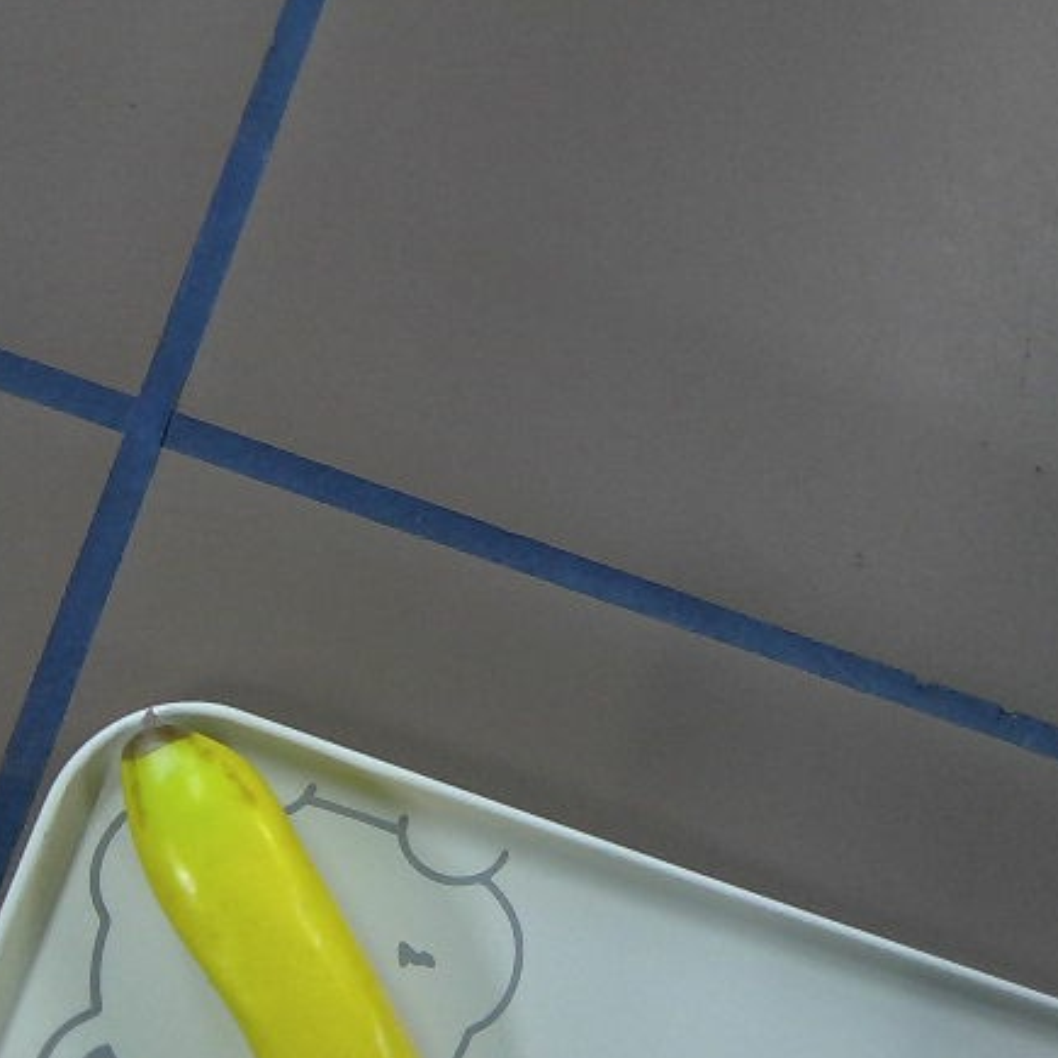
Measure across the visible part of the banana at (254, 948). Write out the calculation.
Physical size: about 3.2 cm
Endpoints: (207, 973), (337, 905)
Apparent size = sqrt((337 - 207)^2 + (973 - 905)^2) = 147 px
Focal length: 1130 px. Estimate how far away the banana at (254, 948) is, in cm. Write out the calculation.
Depth = focal length * physical size / apparent size = 1130 * 3.2 / 147 = 24.6 cm
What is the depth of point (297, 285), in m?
0.307
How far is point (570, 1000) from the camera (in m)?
0.303
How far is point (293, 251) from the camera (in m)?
0.308
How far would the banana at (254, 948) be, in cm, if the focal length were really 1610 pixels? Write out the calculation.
Depth = focal length * physical size / apparent size = 1610 * 3.2 / 147 = 35.0 cm
